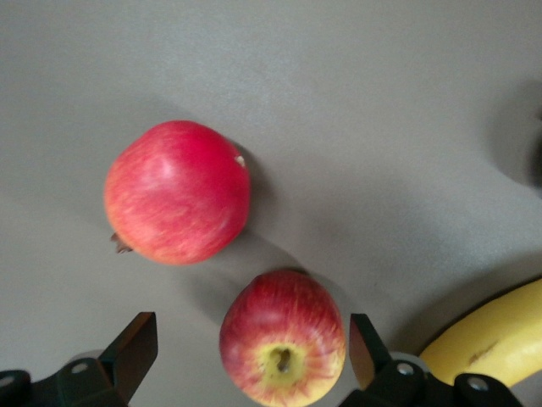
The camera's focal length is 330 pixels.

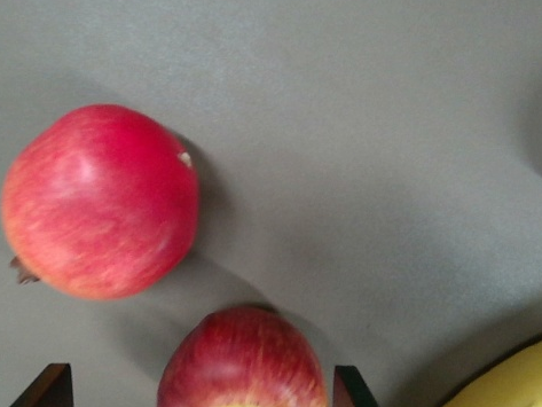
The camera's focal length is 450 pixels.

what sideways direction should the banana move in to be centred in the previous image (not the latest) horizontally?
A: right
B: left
B
